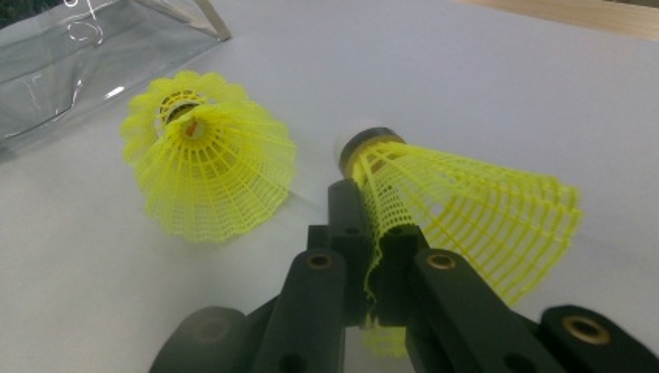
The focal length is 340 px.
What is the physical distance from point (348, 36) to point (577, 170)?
0.614 ft

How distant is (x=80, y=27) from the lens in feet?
1.149

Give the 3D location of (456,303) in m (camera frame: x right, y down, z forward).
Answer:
(0.021, 0.020, 0.057)

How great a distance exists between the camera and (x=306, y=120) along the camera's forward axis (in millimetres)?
209

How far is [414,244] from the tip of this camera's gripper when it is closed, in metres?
0.038

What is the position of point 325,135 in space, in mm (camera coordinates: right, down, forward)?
(-2, -29, 198)

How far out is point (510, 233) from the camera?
0.342 ft

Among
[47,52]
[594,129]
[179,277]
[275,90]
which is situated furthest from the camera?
[47,52]

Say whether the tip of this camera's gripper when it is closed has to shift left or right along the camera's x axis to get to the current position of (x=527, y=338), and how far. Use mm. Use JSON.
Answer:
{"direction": "right", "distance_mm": 20}

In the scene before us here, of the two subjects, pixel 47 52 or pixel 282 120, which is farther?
pixel 47 52

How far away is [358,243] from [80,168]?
8.14 inches

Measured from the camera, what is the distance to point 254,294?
0.140 m

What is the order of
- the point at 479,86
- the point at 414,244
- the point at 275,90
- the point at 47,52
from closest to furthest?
the point at 414,244 < the point at 479,86 < the point at 275,90 < the point at 47,52

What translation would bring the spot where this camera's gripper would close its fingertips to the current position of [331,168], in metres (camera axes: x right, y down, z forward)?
(-0.007, -0.016, 0.068)

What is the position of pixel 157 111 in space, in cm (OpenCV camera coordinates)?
(-8.1, -3.5, 15.8)

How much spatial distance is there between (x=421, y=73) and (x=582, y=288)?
0.508 feet

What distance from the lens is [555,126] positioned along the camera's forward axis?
0.589 feet

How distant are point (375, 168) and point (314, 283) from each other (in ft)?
0.144

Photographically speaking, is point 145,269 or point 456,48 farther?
point 456,48

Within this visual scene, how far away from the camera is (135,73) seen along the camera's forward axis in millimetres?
272

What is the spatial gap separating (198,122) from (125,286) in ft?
0.284

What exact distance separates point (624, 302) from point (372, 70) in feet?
0.602

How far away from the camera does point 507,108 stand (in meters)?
0.194

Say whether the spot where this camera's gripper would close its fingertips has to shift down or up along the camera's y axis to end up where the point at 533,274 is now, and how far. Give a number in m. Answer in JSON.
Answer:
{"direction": "down", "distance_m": 0.022}

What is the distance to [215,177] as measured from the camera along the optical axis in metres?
0.175

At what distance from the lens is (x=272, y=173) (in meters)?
0.167

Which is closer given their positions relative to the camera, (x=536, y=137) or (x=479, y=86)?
(x=536, y=137)
